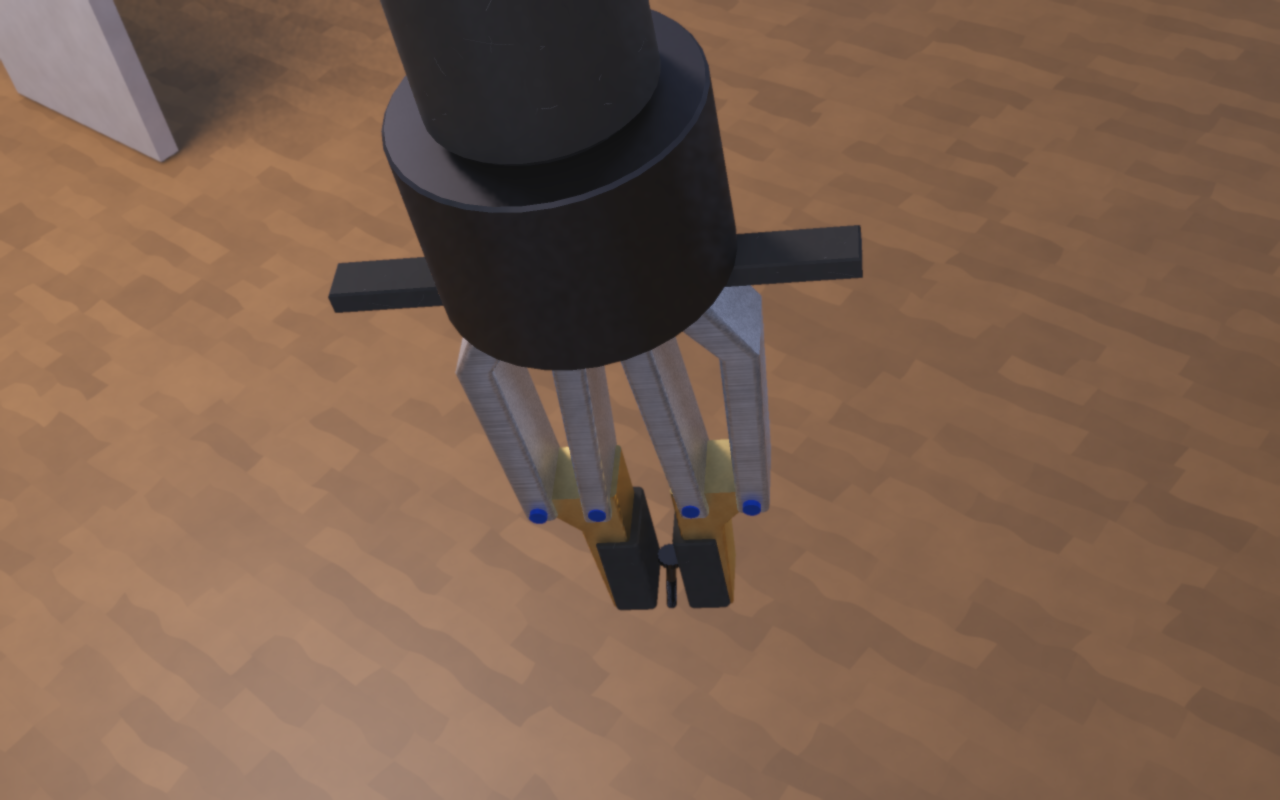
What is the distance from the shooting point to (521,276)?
0.924 feet

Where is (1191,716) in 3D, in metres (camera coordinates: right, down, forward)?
(0.453, 0.260, 1.236)

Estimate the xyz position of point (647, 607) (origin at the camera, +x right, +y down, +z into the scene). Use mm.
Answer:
(2, 56, 405)

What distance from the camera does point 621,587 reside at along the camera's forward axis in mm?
399

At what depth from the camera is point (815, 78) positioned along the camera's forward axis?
6.550ft

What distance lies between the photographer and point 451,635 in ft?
4.642

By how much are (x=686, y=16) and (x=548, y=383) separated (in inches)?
29.94

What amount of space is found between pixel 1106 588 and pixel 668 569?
1030 mm

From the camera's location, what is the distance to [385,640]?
142.3cm

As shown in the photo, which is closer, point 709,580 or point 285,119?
point 709,580

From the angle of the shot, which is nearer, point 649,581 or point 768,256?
point 768,256

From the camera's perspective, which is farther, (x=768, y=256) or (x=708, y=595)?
(x=708, y=595)

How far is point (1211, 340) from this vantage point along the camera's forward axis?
153.9 centimetres

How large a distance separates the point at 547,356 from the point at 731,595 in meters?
0.127

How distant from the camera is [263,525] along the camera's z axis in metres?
1.557

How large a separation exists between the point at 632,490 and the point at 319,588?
1145mm

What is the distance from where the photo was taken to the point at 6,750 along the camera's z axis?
1.398 m

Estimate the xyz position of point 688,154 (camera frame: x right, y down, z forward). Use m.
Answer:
(0.009, -0.045, 0.278)

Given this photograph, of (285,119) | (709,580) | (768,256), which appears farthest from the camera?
(285,119)

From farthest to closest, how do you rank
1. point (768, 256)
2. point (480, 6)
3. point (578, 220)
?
1. point (768, 256)
2. point (578, 220)
3. point (480, 6)

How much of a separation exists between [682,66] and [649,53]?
15mm

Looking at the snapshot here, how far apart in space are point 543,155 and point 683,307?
4.6 centimetres

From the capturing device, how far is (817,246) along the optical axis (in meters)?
0.312
